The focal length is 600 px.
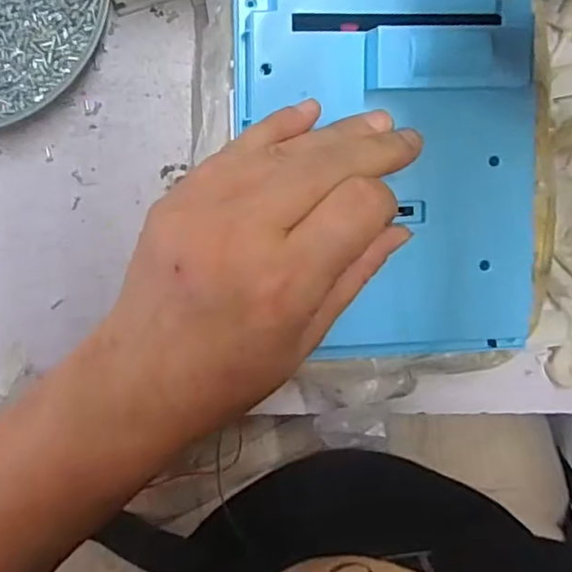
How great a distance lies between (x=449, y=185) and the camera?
0.840 ft

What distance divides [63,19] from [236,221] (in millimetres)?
147

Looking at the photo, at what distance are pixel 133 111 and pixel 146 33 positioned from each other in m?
0.04

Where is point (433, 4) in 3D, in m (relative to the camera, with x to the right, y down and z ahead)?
(0.060, -0.116, 0.233)

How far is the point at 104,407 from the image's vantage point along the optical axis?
225 mm

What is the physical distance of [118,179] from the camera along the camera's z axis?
286 mm

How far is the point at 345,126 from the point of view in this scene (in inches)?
9.06

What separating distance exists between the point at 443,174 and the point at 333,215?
0.266 ft

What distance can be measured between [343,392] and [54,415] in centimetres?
14.1

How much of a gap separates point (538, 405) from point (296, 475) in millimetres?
146

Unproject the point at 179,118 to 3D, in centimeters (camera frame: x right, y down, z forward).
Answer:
(-5.3, -8.3, 28.2)

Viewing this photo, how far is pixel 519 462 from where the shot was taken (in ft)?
1.44

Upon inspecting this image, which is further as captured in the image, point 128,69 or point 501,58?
point 128,69

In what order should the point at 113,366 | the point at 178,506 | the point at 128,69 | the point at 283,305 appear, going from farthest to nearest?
the point at 178,506 → the point at 128,69 → the point at 113,366 → the point at 283,305

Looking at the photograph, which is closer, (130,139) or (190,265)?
(190,265)

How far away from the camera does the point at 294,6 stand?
0.732ft

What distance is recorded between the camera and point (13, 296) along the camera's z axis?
29.2cm

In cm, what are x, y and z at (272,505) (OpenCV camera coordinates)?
(-1.1, 12.5, 39.3)

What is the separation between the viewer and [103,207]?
0.29 metres

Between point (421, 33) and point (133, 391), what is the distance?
174 mm

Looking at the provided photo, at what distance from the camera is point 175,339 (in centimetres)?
20.8

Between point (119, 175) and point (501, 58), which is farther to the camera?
point (119, 175)

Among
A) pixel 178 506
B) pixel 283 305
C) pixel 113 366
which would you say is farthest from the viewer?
pixel 178 506
